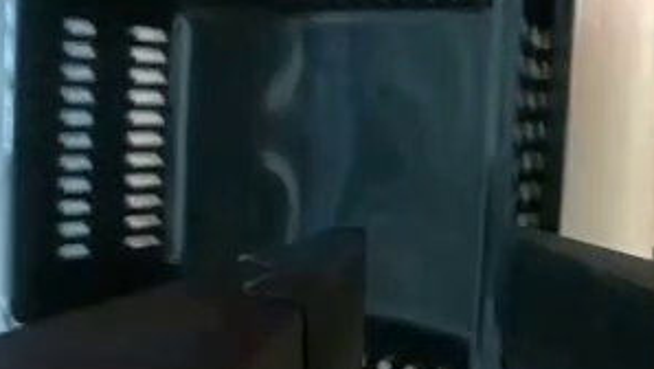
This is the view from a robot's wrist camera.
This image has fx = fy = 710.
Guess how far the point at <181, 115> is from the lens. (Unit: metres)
0.280 metres or so.
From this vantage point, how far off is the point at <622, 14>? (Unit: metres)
It's roughly 0.186 metres from the lens.
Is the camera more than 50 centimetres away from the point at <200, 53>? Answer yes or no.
No.
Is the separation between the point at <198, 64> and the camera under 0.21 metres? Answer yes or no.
No.
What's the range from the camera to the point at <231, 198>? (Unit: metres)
About 0.275 metres from the camera.
